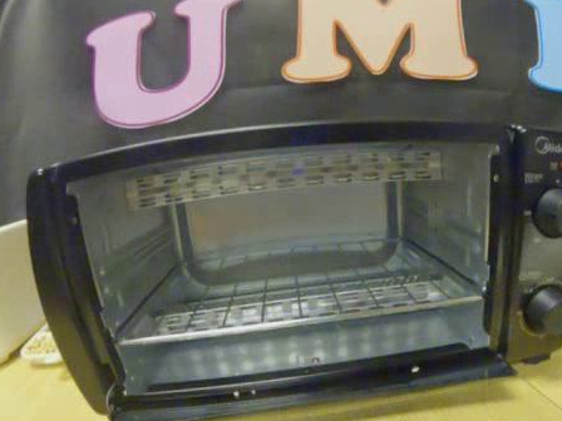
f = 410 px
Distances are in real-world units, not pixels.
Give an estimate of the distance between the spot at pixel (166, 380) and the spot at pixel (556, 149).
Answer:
Approx. 30.4 cm.
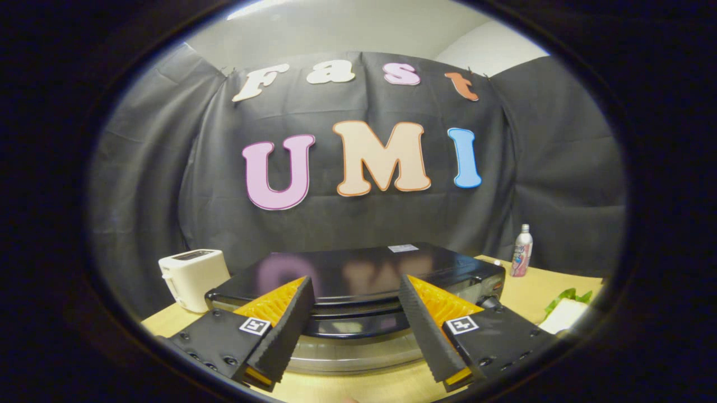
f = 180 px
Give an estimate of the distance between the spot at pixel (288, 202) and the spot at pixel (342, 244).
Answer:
Approx. 25.0 cm.
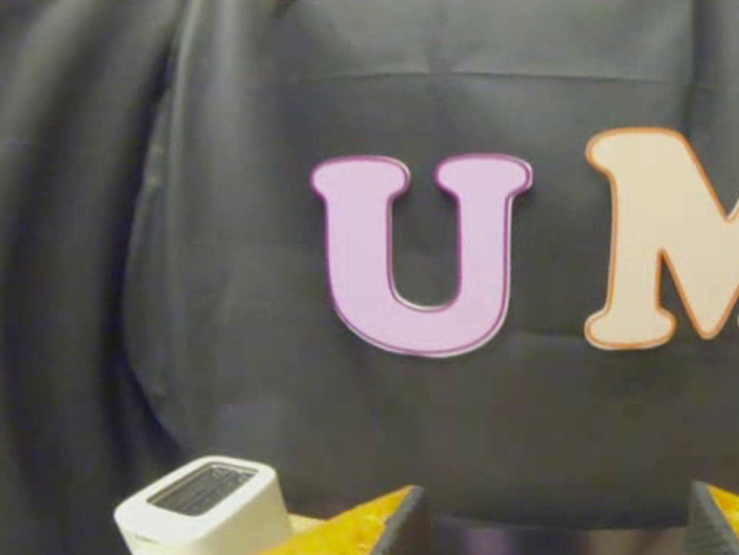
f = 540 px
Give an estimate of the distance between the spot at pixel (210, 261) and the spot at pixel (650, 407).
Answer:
Approx. 67.2 cm.
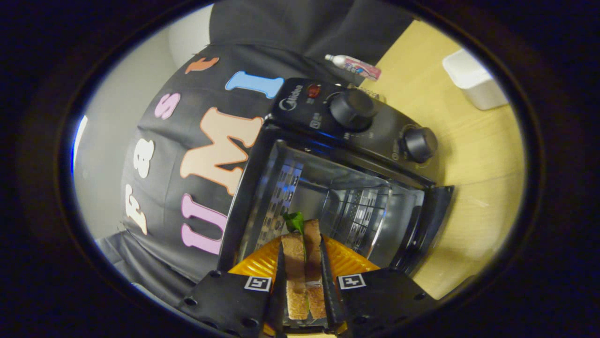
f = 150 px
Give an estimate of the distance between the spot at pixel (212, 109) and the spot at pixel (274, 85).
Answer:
Approx. 33.7 cm.
